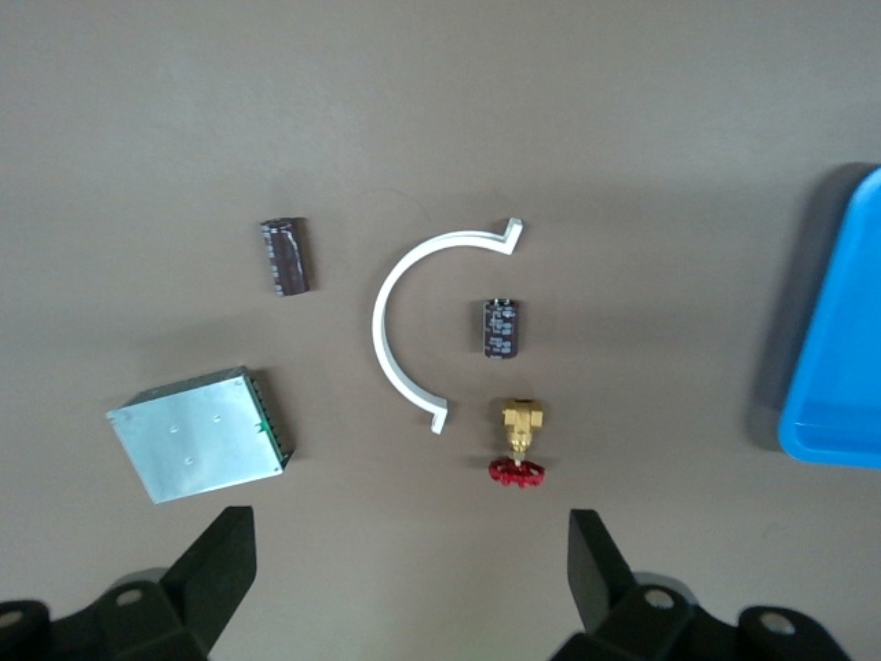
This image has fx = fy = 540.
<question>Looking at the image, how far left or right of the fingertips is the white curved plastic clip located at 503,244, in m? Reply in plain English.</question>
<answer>Seen from the wrist camera, the white curved plastic clip located at 503,244 is offset from the fingertips by 0.056 m to the right.</answer>
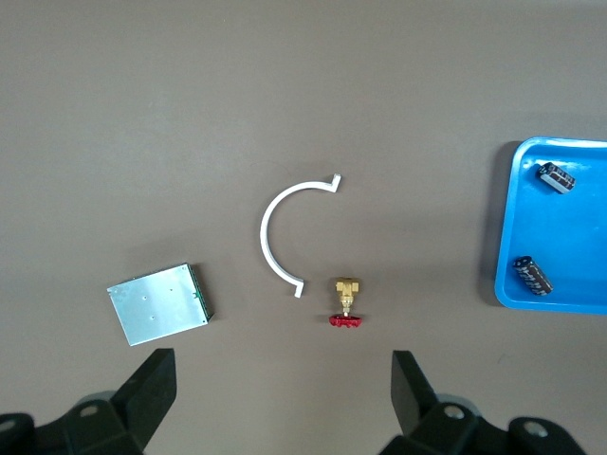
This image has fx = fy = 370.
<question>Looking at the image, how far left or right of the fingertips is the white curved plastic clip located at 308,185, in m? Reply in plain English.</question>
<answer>Seen from the wrist camera, the white curved plastic clip located at 308,185 is offset from the fingertips by 0.013 m to the right.</answer>
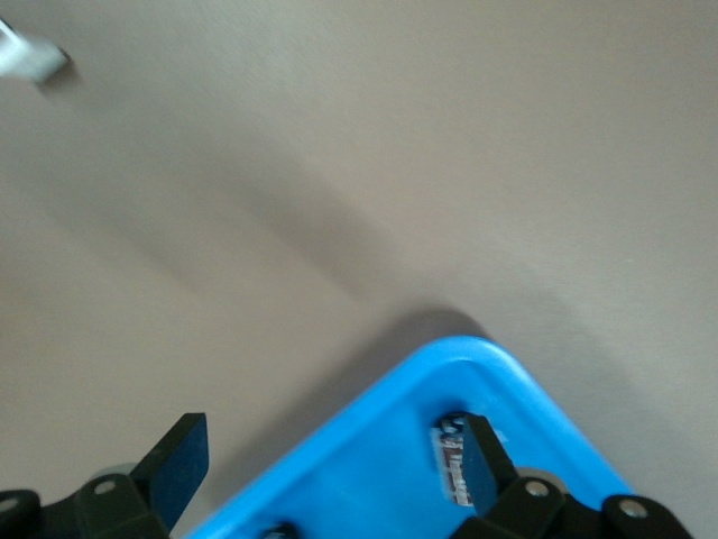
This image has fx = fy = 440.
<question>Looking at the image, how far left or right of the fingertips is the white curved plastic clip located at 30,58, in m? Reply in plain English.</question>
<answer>Seen from the wrist camera, the white curved plastic clip located at 30,58 is offset from the fingertips by 0.164 m to the left.</answer>
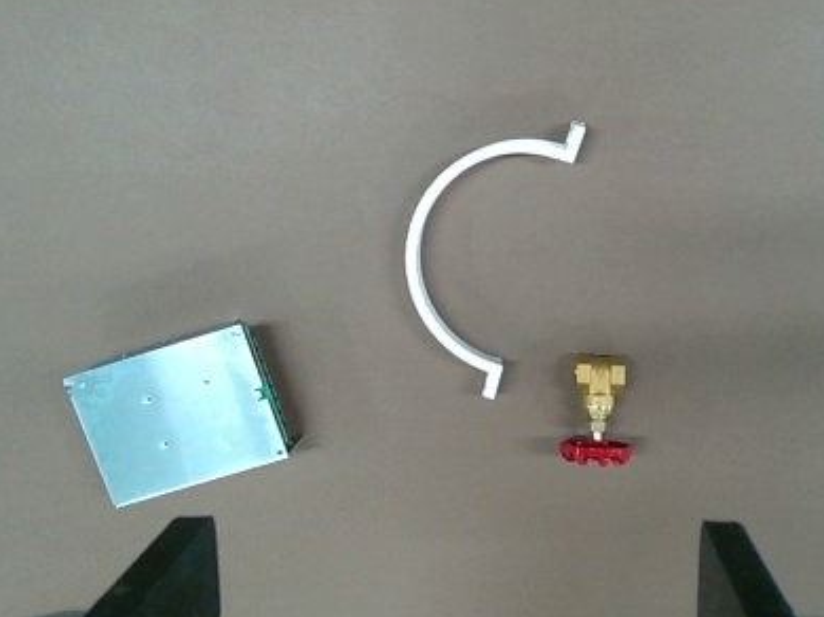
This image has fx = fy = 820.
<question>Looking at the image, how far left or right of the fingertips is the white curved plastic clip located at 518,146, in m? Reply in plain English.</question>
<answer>Seen from the wrist camera, the white curved plastic clip located at 518,146 is offset from the fingertips by 0.016 m to the right.</answer>
